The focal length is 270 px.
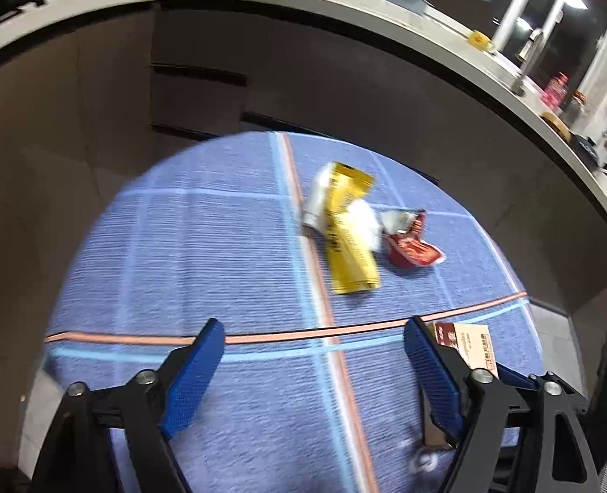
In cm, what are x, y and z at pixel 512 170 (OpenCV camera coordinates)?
(69.2, -26.2, 68.9)

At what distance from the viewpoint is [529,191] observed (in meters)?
0.719

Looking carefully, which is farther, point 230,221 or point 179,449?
point 230,221

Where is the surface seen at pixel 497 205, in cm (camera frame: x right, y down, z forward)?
(70.5, -15.7, 80.1)

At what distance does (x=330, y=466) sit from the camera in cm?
14.0

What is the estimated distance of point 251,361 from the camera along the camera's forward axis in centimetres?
17.8

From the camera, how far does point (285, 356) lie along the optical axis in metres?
0.187

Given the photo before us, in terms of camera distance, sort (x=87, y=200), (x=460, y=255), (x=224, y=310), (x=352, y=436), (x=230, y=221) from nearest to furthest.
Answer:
(x=352, y=436) → (x=224, y=310) → (x=230, y=221) → (x=460, y=255) → (x=87, y=200)

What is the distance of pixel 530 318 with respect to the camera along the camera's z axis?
0.279 metres

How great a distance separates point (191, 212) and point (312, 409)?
20.2cm

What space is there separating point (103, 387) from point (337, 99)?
77.4cm

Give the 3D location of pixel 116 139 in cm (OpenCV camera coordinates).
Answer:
(-57.6, -32.9, 64.4)

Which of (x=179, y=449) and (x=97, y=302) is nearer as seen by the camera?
(x=179, y=449)

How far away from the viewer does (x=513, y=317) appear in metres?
0.273

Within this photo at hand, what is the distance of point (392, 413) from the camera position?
0.574 ft

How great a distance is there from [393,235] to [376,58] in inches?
22.66

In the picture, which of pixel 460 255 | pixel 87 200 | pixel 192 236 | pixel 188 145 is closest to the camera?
pixel 192 236

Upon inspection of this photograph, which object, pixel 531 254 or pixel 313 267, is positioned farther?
pixel 531 254

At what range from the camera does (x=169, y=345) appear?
6.55 inches

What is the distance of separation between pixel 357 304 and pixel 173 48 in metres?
0.866

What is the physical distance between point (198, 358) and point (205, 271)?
0.142 metres

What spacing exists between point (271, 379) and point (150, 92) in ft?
3.120

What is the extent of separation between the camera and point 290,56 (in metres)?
0.598
